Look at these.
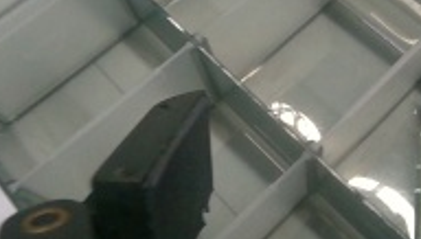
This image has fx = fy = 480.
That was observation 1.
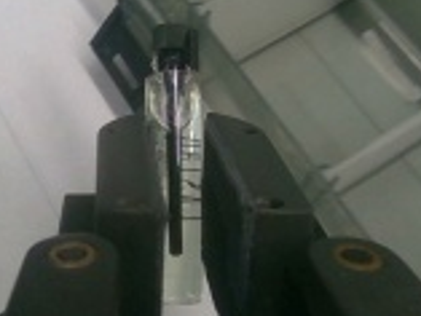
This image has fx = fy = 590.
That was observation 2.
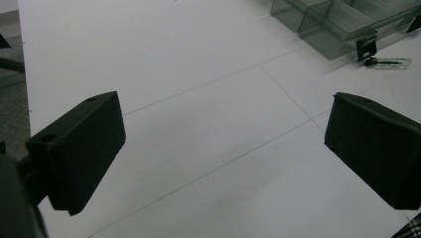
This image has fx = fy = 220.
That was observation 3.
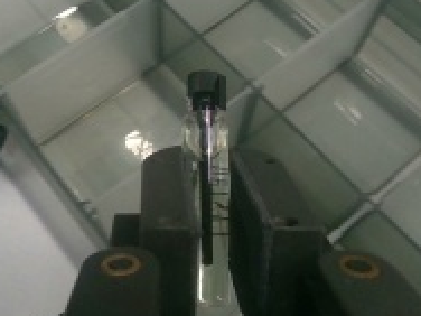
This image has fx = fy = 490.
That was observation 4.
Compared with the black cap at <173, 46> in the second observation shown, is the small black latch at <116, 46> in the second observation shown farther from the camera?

yes

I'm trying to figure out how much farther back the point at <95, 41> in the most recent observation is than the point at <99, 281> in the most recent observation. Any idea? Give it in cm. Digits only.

9.4

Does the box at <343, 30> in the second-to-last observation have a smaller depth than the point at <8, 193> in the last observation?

no

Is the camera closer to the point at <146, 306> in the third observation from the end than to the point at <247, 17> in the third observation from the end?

yes

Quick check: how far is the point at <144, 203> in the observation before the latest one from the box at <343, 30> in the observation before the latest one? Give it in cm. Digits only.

26.9

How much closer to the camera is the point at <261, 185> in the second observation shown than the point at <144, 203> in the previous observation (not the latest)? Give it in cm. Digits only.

8.9

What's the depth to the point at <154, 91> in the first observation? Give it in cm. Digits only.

14.6

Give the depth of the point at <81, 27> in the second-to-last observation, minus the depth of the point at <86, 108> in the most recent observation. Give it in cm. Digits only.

10.6

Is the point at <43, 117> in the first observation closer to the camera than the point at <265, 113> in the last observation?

no

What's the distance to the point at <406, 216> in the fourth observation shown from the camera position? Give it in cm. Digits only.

18.0

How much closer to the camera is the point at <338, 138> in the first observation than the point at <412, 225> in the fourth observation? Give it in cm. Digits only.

4.2

